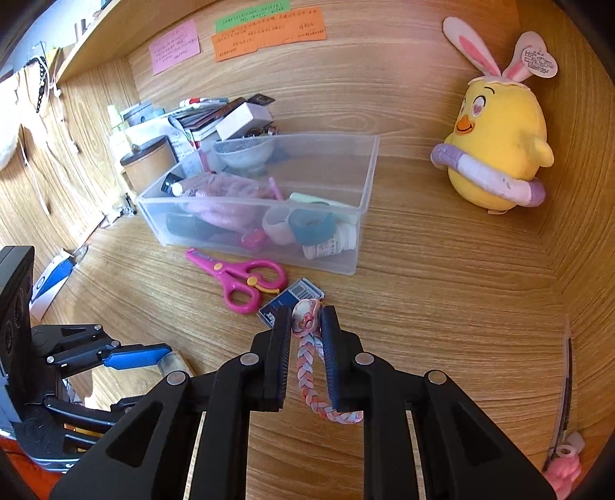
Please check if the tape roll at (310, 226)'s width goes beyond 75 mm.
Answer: No.
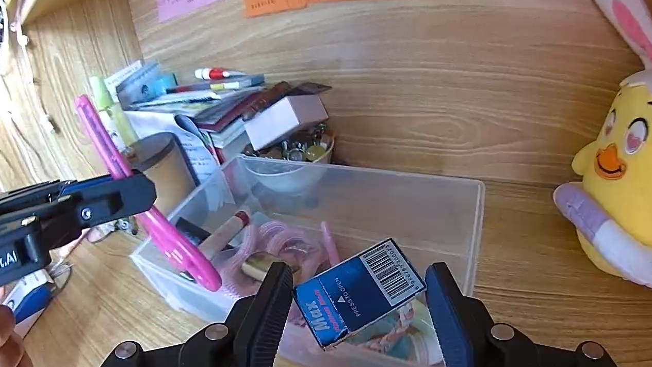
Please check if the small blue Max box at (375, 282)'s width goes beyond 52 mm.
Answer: No.
